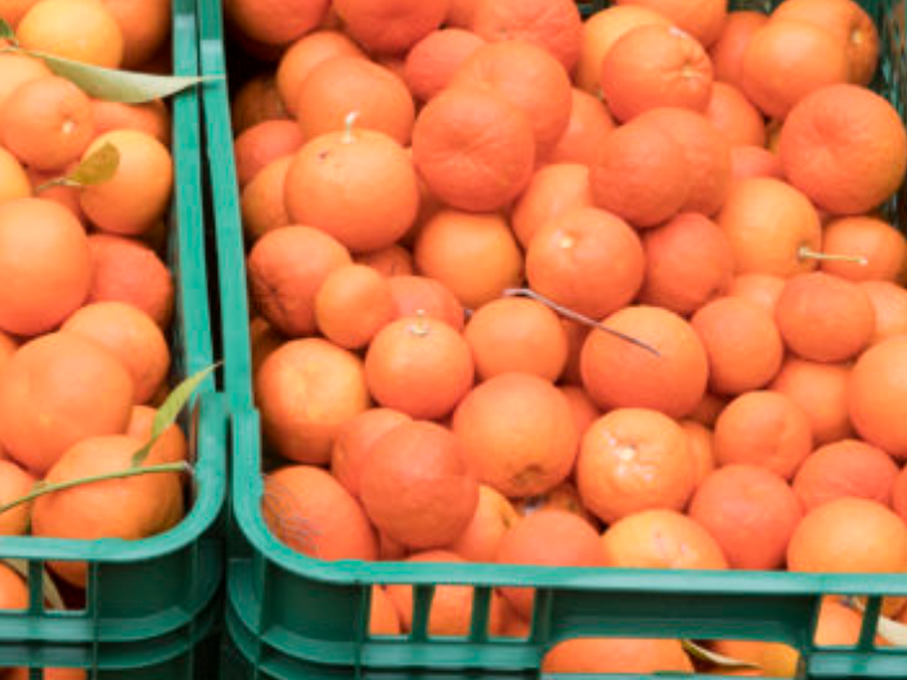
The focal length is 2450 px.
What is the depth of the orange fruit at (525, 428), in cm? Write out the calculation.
Edge pixels: (451, 427), (583, 427)
Real span ~ 13.8 cm
Span in pixels = 583 - 451 = 132 px
Distance = focal length * real span / span in pixels = 2450 * 13.8 / 132 = 256.1 cm
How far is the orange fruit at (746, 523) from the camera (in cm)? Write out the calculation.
Edge pixels: (689, 514), (802, 514)
Real span ~ 11.6 cm
Span in pixels = 802 - 689 = 113 px
Distance = focal length * real span / span in pixels = 2450 * 11.6 / 113 = 251.5 cm
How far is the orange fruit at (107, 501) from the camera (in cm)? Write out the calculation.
Edge pixels: (48, 569), (184, 473)
Real span ~ 16.1 cm
Span in pixels = sqrt((184 - 48)**2 + (569 - 473)**2) = 166 px
Distance = focal length * real span / span in pixels = 2450 * 16.1 / 166 = 237.6 cm
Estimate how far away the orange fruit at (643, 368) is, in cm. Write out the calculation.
Edge pixels: (577, 361), (707, 361)
Real span ~ 13.9 cm
Span in pixels = 707 - 577 = 130 px
Distance = focal length * real span / span in pixels = 2450 * 13.9 / 130 = 262.0 cm
